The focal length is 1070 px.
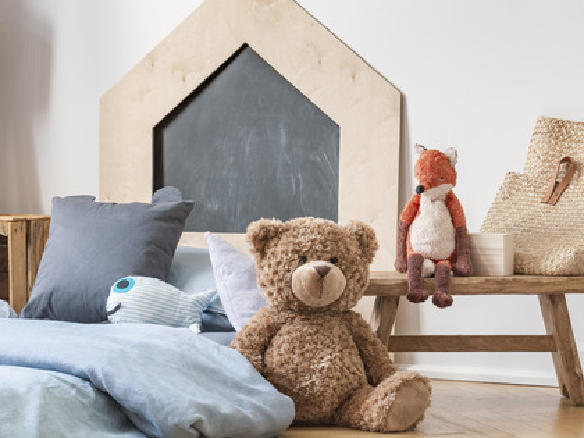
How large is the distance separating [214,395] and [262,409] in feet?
0.36

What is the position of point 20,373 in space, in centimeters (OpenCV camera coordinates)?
(-51, 29, 203)

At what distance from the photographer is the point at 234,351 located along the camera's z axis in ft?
7.73

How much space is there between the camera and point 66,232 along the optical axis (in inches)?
121

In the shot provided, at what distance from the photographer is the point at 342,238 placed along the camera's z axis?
243 cm

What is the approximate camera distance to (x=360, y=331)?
247 cm

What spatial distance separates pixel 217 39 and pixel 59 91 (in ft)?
2.13

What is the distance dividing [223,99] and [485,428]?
1.53m

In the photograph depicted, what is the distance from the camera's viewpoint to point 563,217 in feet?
9.07

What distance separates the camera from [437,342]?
2.69 meters

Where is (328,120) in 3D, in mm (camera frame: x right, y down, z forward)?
(114, -304, 3286)

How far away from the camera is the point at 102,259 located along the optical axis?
9.66 feet

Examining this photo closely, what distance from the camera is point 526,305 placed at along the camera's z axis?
3048 mm

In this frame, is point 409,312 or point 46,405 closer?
point 46,405

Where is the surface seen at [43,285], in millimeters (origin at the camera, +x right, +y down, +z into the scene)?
(-684, 184, 2984)

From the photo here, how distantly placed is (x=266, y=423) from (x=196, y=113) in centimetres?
152

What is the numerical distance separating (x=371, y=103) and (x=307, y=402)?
115 centimetres

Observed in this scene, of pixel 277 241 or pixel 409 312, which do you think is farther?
pixel 409 312

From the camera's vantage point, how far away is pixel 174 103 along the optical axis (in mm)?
3508

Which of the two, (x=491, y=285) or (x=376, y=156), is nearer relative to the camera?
(x=491, y=285)

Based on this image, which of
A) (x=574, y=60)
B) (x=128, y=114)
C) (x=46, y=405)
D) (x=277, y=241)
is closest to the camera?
(x=46, y=405)

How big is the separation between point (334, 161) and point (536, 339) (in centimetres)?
89

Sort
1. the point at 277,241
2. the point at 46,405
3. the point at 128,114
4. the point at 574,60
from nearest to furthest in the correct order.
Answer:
the point at 46,405 → the point at 277,241 → the point at 574,60 → the point at 128,114
